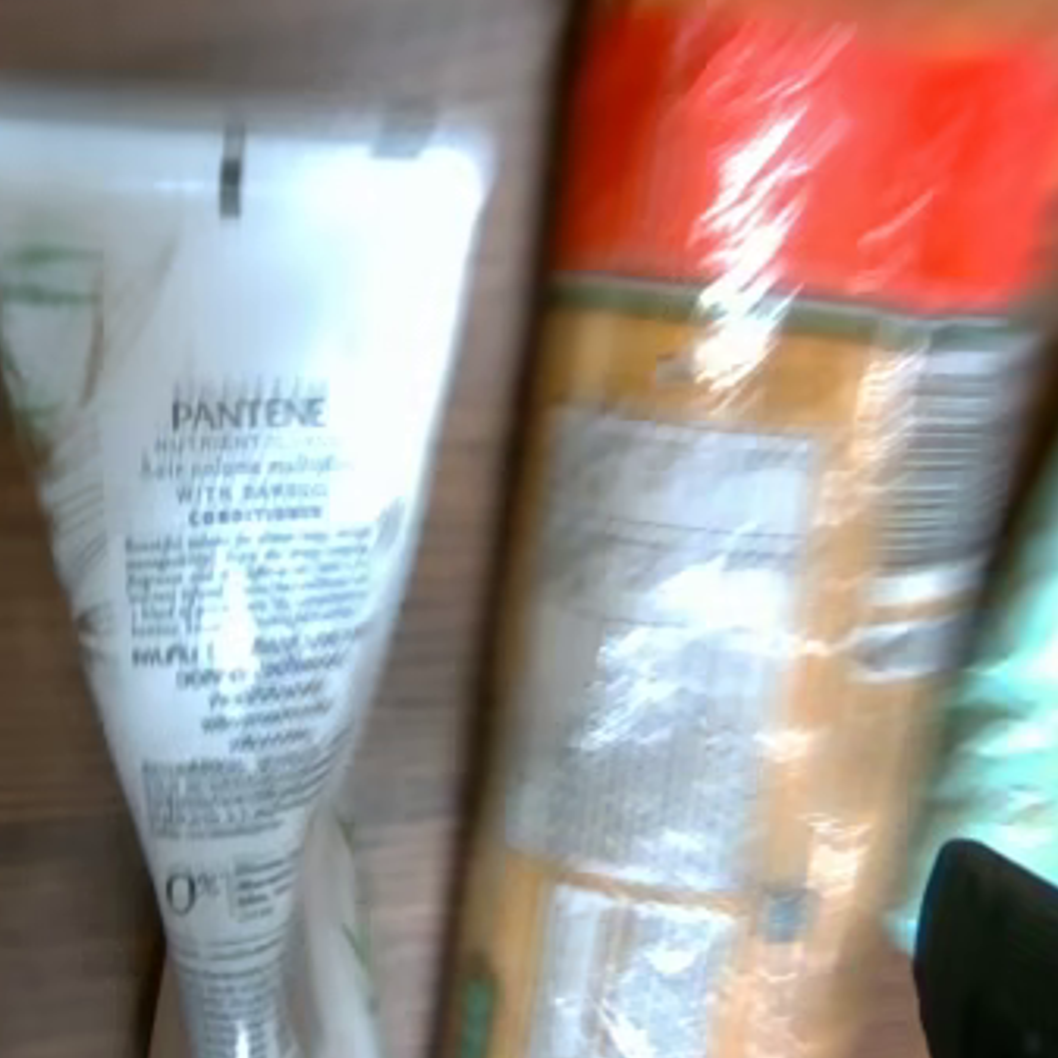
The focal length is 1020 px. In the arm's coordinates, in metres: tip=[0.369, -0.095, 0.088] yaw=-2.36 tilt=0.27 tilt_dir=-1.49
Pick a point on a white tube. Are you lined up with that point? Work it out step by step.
White tube: at (221, 246)
Spot straight below the gripper: (332, 661)
Gap right in the image ~ -0.015 m
Gap up in the image ~ 0.060 m
Image right, in the arm's axes = (cos(yaw), sin(yaw)) = (cos(-2.36), sin(-2.36)) = (-0.710, -0.704)
Image up, in the arm's axes = (-sin(yaw), cos(yaw)) = (0.704, -0.710)
Move = gap right * image right + gap up * image up = -0.015 * (-0.710, -0.704) + 0.060 * (0.704, -0.710) = (0.053, -0.032) m
Target = tip + move = (0.369, -0.095) + (0.053, -0.032) = (0.422, -0.127) m
Distance to move = sqrt(0.053**2 + (-0.032)**2) = 0.062 m
Lined up (within 0.02 m)? 0.062 >= 0.02, so no
